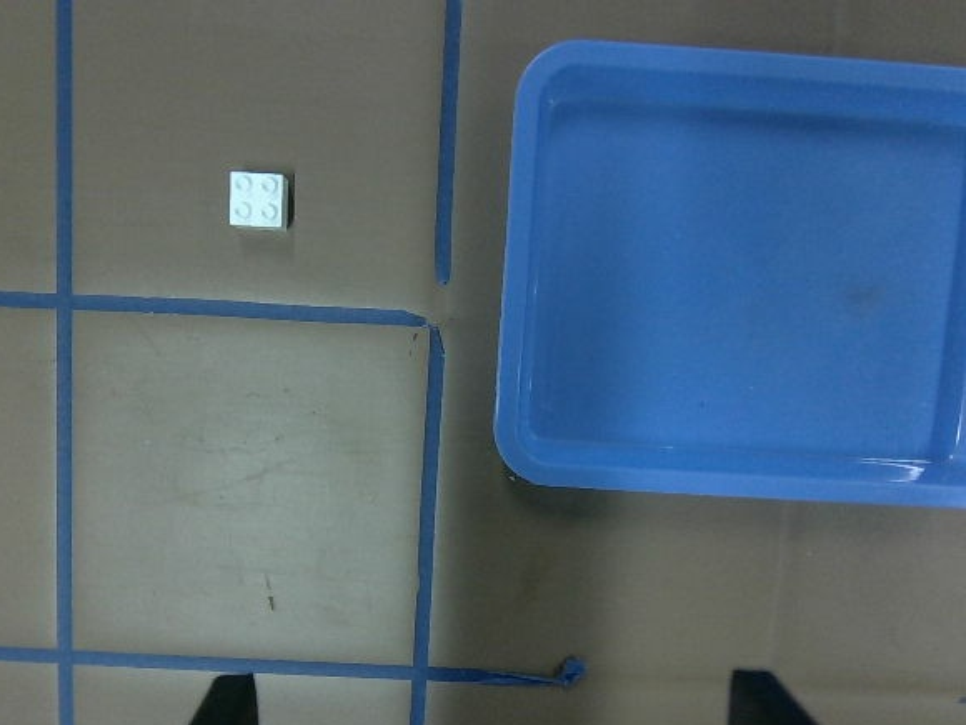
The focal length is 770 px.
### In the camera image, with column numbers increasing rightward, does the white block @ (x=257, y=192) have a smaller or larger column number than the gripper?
smaller

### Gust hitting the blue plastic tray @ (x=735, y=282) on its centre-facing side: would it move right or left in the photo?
right

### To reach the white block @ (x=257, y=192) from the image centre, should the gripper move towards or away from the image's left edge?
towards

